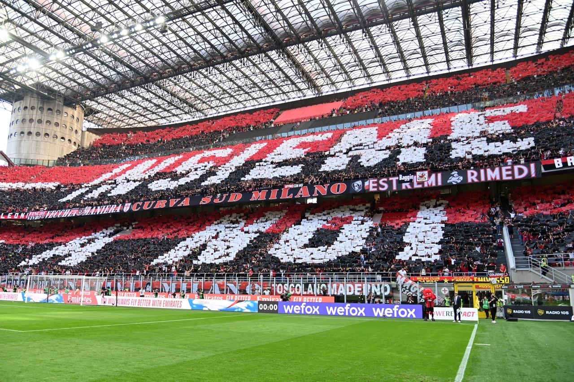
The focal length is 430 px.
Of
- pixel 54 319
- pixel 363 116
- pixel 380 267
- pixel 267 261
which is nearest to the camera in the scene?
pixel 54 319

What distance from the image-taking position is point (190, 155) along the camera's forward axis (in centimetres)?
6066

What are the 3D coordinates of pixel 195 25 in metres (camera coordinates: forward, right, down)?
(45.62, -9.65, -17.54)

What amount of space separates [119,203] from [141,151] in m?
19.8

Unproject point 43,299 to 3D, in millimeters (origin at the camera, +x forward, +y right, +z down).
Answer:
(35219, -19852, 8892)

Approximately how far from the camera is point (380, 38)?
48781mm

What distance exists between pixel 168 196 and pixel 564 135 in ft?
128

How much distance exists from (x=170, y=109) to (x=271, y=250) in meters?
41.1

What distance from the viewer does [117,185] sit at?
57.2 m

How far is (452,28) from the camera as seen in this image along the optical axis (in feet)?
152

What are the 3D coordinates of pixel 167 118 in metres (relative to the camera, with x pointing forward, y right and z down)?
(74.19, -20.54, -12.49)

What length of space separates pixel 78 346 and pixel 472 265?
24636 millimetres

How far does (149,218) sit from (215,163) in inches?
422

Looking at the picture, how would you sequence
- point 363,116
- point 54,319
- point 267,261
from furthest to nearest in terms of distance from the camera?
point 363,116 > point 267,261 > point 54,319

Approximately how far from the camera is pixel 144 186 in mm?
54750

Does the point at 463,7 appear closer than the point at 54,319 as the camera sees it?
No

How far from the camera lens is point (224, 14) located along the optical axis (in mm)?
43594

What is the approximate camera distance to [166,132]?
7175 centimetres

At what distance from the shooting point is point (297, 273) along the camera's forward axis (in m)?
33.1

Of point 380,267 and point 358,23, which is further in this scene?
point 358,23

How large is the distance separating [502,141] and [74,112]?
6422cm

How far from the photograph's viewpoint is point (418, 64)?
181 ft

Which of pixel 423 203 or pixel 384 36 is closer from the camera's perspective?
pixel 423 203
